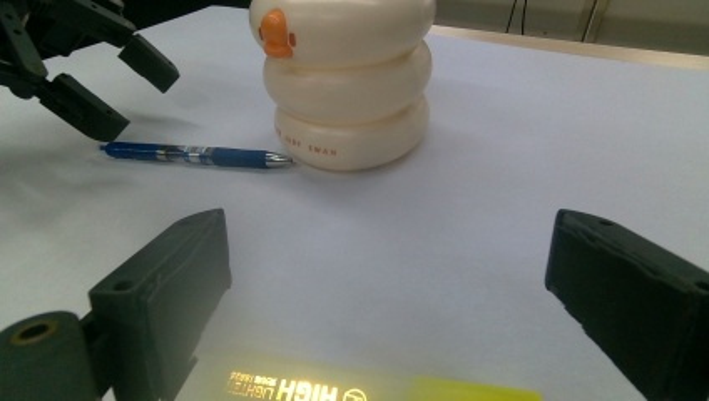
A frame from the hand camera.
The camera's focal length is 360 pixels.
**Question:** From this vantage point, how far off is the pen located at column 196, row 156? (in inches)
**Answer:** 9.5 inches

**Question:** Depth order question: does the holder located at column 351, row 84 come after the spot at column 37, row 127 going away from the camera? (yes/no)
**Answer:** no

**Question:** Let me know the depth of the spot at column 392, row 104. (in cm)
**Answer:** 19.8 centimeters

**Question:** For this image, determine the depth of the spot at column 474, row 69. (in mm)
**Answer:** 330 millimeters

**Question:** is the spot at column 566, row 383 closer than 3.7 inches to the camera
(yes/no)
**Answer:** no

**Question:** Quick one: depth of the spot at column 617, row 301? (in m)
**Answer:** 0.072 meters

